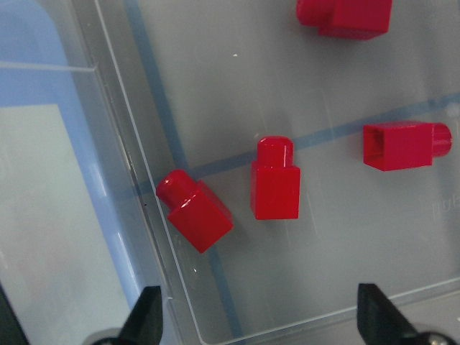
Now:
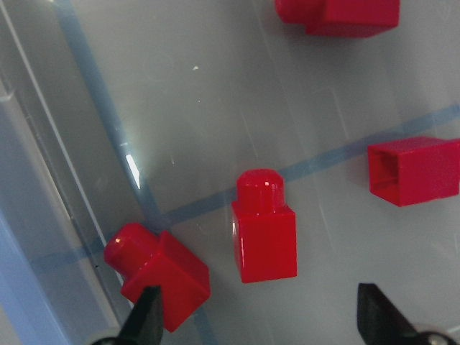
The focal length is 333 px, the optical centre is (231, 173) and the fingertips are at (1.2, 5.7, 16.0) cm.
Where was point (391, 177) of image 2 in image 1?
[381, 151]
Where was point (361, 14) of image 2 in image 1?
[358, 21]
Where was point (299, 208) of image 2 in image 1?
[304, 169]
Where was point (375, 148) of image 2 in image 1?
[369, 126]
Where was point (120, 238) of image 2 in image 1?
[168, 179]
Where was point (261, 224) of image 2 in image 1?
[274, 175]
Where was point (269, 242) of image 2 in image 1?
[278, 189]
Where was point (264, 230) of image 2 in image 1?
[275, 180]
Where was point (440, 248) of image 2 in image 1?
[414, 209]
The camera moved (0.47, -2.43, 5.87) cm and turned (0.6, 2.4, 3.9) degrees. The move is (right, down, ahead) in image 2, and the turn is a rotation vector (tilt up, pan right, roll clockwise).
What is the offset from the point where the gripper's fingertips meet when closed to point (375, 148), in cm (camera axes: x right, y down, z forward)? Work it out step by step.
In image 1: (369, 126)
Lens distortion: small
Corrected for the turn = (369, 126) rotated by (-0.6, -2.4, -3.9) degrees = (349, 122)
Shift in x = 349 − 375 = -26 px
Pixels from centre = 349 − 231 = 118 px
Depth = (focal length × move right − pixels from centre × move ahead) / shift = (333 × 0.47 − 118 × 5.87) / (-26) = (156.51 − 692.66) / (-26) = -536.15 / (-26) = 20.6 cm
Right of the camera = (x − centre x) × depth / focal length = (375 − 231) × 20.6 / 333 = 8.9 cm
Down from the camera = (y − centre y) × depth / focal length = (148 − 173) × 20.6 / 333 = -1.5 cm
From the fingertips = (right, down, depth) − fingertips = (8.9, -1.5, 20.6) − (1.2, 5.7, 16.0) = (7.7, -7.2, 4.6) cm
Between the fingers? no
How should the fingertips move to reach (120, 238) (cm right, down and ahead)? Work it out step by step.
In image 1: (168, 179)
Lens distortion: small
Corrected for the turn = (168, 179) rotated by (-0.6, -2.4, -3.9) degrees = (154, 187)
Shift in y = 187 − 238 = -51 px
Pixels from centre = 187 − 173 = 14 px
Depth = (focal length × move down − pixels from centre × move ahead) / shift = (333 × (-2.43) − 14 × 5.87) / (-51) = (-809.19 − 82.18) / (-51) = -891.37 / (-51) = 17.5 cm
Right of the camera = (x − centre x) × depth / focal length = (120 − 231) × 17.5 / 333 = -5.8 cm
Down from the camera = (y − centre y) × depth / focal length = (238 − 173) × 17.5 / 333 = 3.4 cm
From the fingertips = (right, down, depth) − fingertips = (-5.8, 3.4, 17.5) − (1.2, 5.7, 16.0) = (-7.0, -2.3, 1.5) cm
Between the fingers? no
